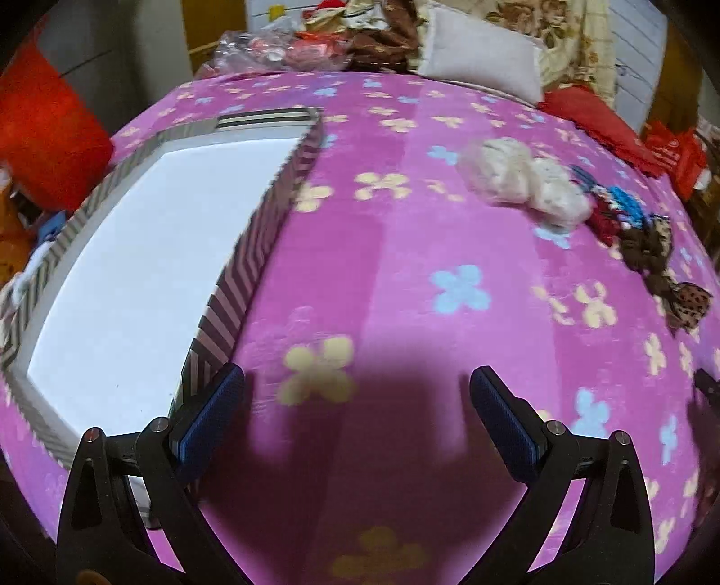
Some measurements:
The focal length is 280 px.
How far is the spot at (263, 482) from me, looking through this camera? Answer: 9.6 centimeters
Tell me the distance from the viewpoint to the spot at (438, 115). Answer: 31.5 centimeters
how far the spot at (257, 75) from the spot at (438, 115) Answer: 52.5 centimeters
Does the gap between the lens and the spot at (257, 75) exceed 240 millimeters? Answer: yes
